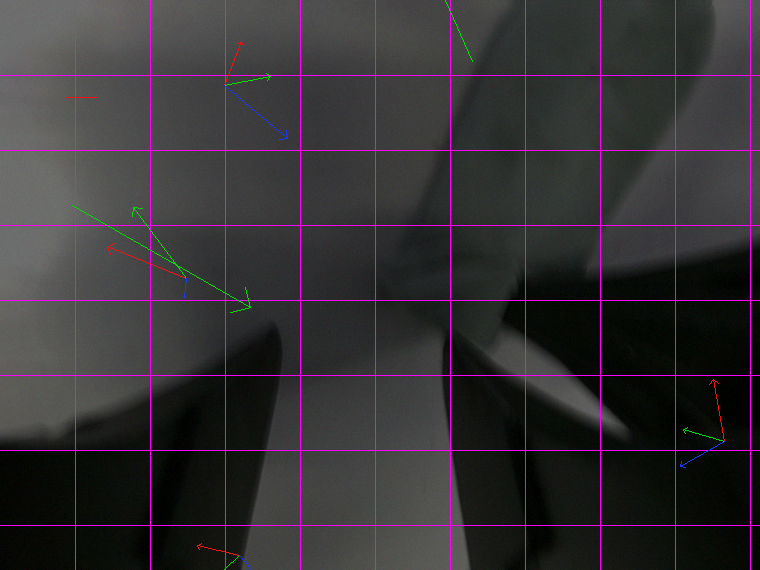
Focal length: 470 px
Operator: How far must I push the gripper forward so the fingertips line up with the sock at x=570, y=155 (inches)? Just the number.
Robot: 2.6
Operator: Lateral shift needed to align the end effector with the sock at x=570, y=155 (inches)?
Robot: right: 3.0
